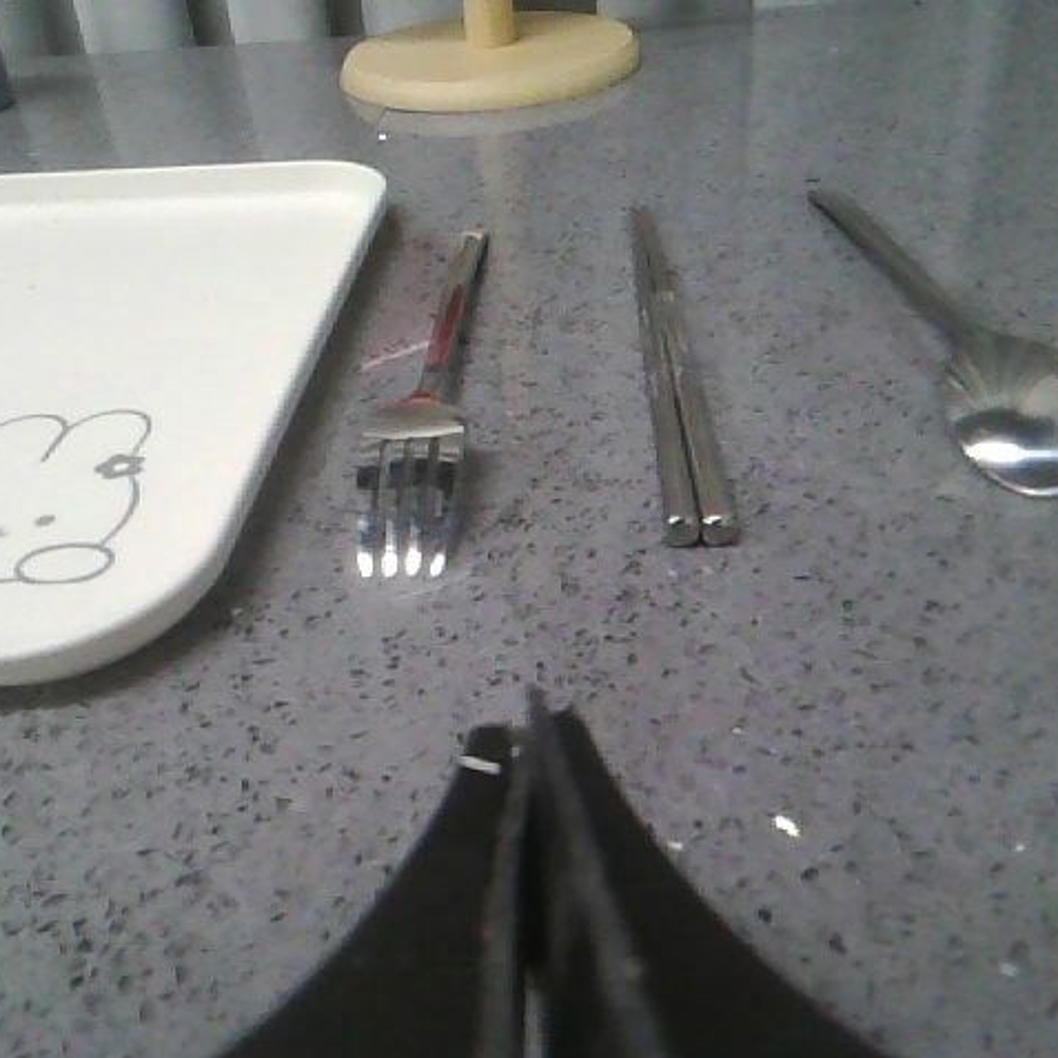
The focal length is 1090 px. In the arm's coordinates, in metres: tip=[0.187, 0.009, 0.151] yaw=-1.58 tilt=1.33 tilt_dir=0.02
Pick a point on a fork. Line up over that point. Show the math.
Fork: at (413, 438)
Spot straight below the gripper: (580, 1046)
Error right in the image ≈ -0.029 m
Error up in the image ≈ 0.134 m
Image right, in the arm's axes = (cos(yaw), sin(yaw)) = (cos(-1.58), sin(-1.58)) = (-0.009, -1.000)
Image up, in the arm's axes = (-sin(yaw), cos(yaw)) = (1.000, -0.009)
Move = error right × image right + error up × image up = -0.029 × (-0.009, -1.000) + 0.134 × (1.000, -0.009) = (0.134, 0.028) m
New position = tip + move = (0.187, 0.009) + (0.134, 0.028) = (0.321, 0.037) m
Distance to move = √(0.134² + 0.028²) = 0.137 m
Lined up before moving (within 0.02 m)? 0.137 ≥ 0.02, so no
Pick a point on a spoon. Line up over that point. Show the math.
Spoon: at (1034, 420)
Spot straight below the gripper: (580, 1046)
Error right in the image ≈ 0.108 m
Error up in the image ≈ 0.134 m
Image right, in the arm's axes = (cos(yaw), sin(yaw)) = (cos(-1.58), sin(-1.58)) = (-0.009, -1.000)
Image up, in the arm's axes = (-sin(yaw), cos(yaw)) = (1.000, -0.009)
Move = error right × image right + error up × image up = 0.108 × (-0.009, -1.000) + 0.134 × (1.000, -0.009) = (0.133, -0.109) m
New position = tip + move = (0.187, 0.009) + (0.133, -0.109) = (0.320, -0.100) m
Distance to move = √(0.133² + (-0.109)²) = 0.172 m
Lined up before moving (within 0.02 m)? 0.172 ≥ 0.02, so no
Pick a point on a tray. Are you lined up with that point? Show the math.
Tray: at (63, 364)
Spot straight below the gripper: (580, 1046)
Error right in the image ≈ -0.136 m
Error up in the image ≈ 0.201 m
Image right, in the arm's axes = (cos(yaw), sin(yaw)) = (cos(-1.58), sin(-1.58)) = (-0.009, -1.000)
Image up, in the arm's axes = (-sin(yaw), cos(yaw)) = (1.000, -0.009)
Move = error right × image right + error up × image up = -0.136 × (-0.009, -1.000) + 0.201 × (1.000, -0.009) = (0.202, 0.134) m
New position = tip + move = (0.187, 0.009) + (0.202, 0.134) = (0.389, 0.143) m
Distance to move = √(0.202² + 0.134²) = 0.242 m
Lined up (within 0.02 m)? 0.242 ≥ 0.02, so no
